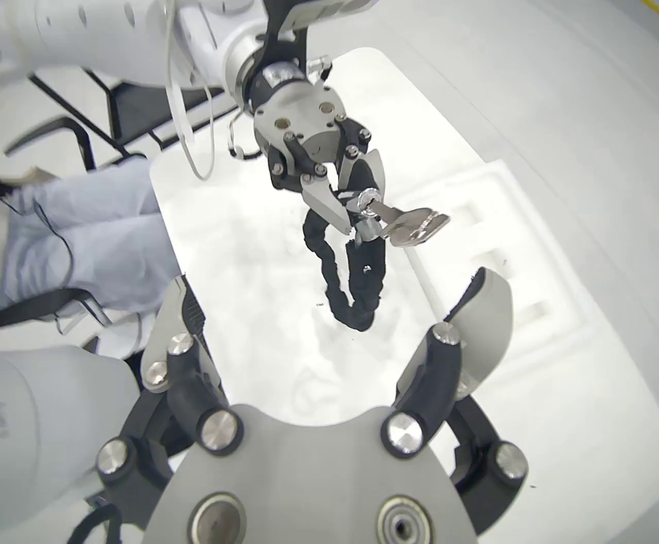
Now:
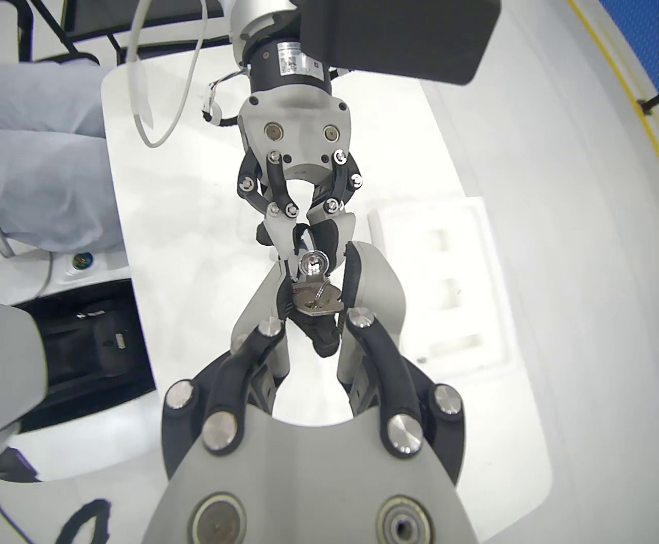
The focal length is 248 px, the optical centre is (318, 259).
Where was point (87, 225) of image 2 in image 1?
[161, 284]
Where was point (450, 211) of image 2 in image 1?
[470, 183]
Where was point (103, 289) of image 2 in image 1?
hidden
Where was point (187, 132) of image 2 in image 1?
[219, 188]
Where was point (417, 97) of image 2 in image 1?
[408, 90]
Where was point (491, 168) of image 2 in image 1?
[525, 132]
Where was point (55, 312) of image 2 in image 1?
hidden
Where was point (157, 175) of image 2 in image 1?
[203, 228]
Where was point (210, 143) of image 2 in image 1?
[238, 191]
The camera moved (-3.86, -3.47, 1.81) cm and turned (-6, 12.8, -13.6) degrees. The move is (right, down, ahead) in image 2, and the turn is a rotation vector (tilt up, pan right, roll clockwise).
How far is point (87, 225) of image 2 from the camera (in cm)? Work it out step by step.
Match in image 1: (161, 284)
Lens distortion: too large to triangulate
Depth by eye ≈ 50.6 cm
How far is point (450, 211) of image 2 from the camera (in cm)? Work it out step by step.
Match in image 1: (470, 183)
Lens distortion: too large to triangulate
Depth by eye ≈ 42.4 cm
